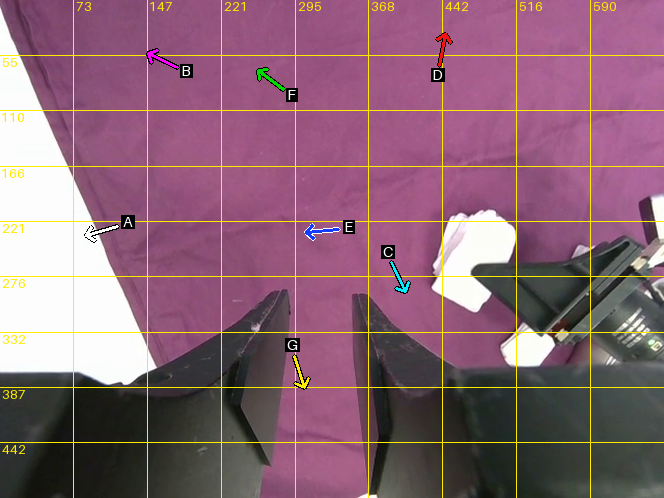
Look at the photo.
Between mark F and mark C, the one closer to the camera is mark F.
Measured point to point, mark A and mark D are 33.4 cm apart.
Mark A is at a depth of 28.9 cm.
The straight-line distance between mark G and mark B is 29.6 cm.
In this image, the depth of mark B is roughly 27.8 cm.
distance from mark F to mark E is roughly 13.1 cm
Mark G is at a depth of 37.4 cm.
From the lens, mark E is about 34.4 cm away.
